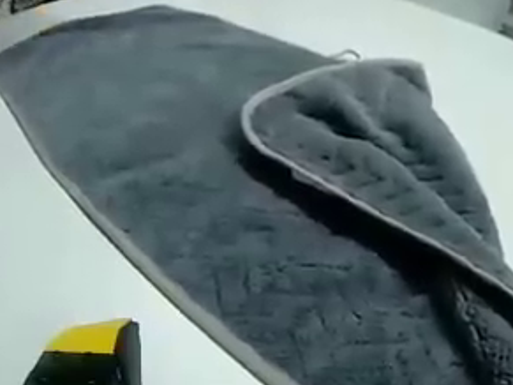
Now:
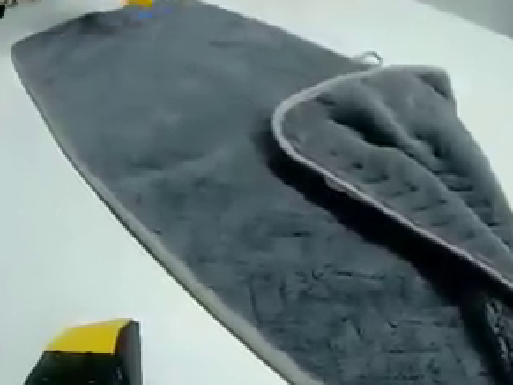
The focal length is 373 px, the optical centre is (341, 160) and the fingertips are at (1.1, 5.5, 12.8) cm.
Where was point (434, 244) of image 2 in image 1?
[402, 233]
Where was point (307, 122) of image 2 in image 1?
[276, 116]
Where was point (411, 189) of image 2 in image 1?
[379, 179]
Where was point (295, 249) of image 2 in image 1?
[261, 243]
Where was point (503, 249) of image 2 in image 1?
[474, 237]
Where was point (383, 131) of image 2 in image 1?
[353, 124]
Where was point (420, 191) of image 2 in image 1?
[388, 181]
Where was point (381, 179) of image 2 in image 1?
[349, 170]
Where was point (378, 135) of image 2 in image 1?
[347, 127]
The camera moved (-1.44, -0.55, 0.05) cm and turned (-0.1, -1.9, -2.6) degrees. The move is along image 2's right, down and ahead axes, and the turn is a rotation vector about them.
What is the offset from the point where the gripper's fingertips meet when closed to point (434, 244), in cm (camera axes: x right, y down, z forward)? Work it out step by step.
Match in image 1: (402, 233)
Lens distortion: too large to triangulate
Depth by eye ≈ 19.5 cm
Right of the camera ≈ 5.0 cm
Down from the camera ≈ 4.6 cm
From the fingertips = (right, down, depth) - fingertips = (5.0, 4.6, 19.5) - (1.1, 5.5, 12.8) = (3.9, -0.9, 6.7) cm
Between the fingers? no
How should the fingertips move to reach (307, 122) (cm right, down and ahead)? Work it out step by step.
Match in image 1: (276, 116)
Lens distortion: too large to triangulate
Depth by eye ≈ 27.0 cm
Right of the camera = (x - centre x) * depth / focal length = (307 - 341) * 27.0 / 373 = -2.5 cm
Down from the camera = (y - centre y) * depth / focal length = (122 - 160) * 27.0 / 373 = -2.8 cm
From the fingertips = (right, down, depth) - fingertips = (-2.5, -2.8, 27.0) - (1.1, 5.5, 12.8) = (-3.6, -8.3, 14.2) cm
Between the fingers? no
